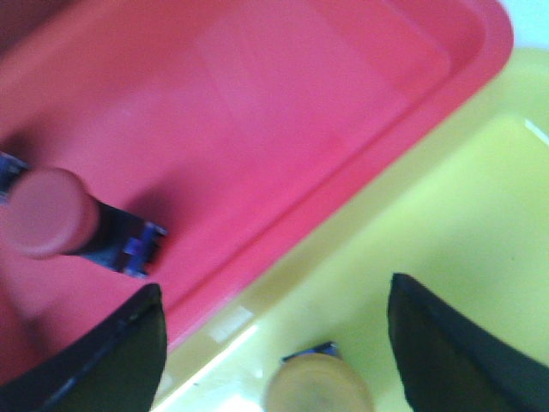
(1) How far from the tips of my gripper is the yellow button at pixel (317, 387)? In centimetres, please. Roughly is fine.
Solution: ~4 centimetres.
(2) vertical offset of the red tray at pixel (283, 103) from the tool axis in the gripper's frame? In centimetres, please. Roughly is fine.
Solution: The gripper should go 3 centimetres up.
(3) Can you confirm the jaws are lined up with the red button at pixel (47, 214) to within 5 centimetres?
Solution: No.
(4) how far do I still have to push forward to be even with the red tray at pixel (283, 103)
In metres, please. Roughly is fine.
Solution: ~0.16 metres.
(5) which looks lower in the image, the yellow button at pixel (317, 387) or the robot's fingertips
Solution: The yellow button at pixel (317, 387) is lower in the image.
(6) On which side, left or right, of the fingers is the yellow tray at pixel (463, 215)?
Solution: Right.
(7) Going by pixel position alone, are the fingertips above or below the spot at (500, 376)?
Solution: In the 2D image, the fingertips are above the spot at (500, 376).
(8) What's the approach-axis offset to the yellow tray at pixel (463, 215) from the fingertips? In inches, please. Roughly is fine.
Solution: ~4 inches.
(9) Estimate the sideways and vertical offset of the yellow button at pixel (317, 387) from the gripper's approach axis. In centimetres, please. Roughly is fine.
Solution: Right 1 centimetre / down 4 centimetres.
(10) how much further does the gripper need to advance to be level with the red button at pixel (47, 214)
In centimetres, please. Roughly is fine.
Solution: ~6 centimetres.
